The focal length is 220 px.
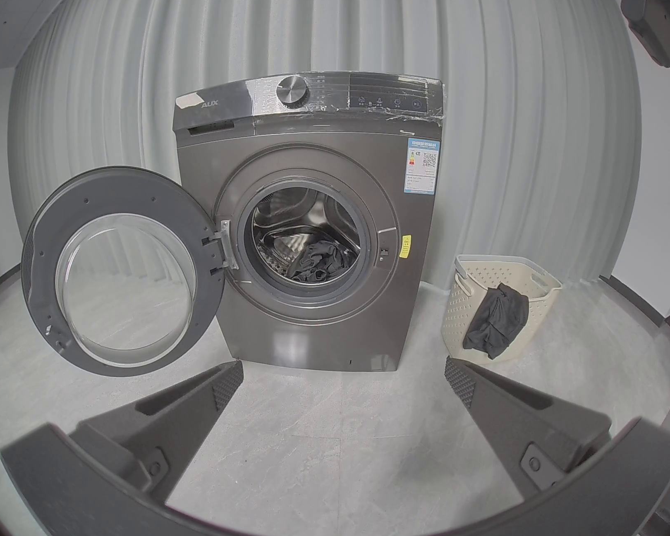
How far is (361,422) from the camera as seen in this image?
21.72 inches

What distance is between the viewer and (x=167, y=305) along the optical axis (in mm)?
401

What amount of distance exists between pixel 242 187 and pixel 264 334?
17.15 inches

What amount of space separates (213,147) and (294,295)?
0.410m

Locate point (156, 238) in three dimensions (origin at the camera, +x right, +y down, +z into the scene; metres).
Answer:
(-0.353, -0.053, 0.345)

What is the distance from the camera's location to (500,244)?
101.9 cm

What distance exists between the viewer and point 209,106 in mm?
338

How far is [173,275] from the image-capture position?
1.302 ft

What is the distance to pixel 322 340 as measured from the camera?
62.5 cm

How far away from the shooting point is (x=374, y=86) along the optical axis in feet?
1.027

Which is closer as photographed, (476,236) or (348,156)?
(348,156)

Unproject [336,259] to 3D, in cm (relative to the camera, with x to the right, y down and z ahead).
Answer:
(0.4, -2.4, 64.3)

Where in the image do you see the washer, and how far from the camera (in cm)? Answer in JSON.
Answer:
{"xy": [307, 343], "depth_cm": 63.7}

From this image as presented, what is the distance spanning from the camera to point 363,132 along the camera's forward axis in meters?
0.358

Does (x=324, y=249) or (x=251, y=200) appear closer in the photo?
(x=251, y=200)

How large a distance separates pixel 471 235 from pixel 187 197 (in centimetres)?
121.8

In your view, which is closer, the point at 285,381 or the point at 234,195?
the point at 234,195

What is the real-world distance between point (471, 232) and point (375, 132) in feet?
3.038
